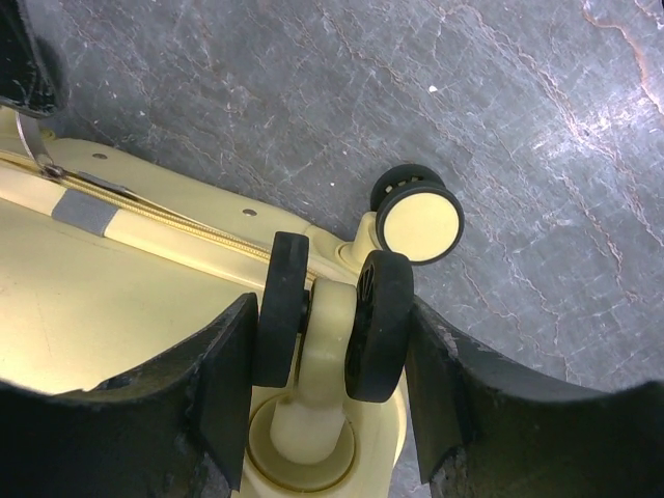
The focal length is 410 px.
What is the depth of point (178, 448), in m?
0.07
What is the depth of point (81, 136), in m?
0.35
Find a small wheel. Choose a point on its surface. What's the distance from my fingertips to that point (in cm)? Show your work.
Where the fingertips would meet: pixel (331, 300), depth ≈ 14.9 cm
Small wheel: pixel (377, 350), depth ≈ 12.5 cm
Forward = object depth − fingertip depth = 12.5 − 14.9 = -2.4 cm
Right of the fingertips ≈ 1.4 cm
Down from the fingertips ≈ 1.2 cm
Total distance = √(forward² + right² + down²) = √((-2.4)² + 1.4² + 1.2²) = 3.0 cm
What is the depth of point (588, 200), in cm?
26.6
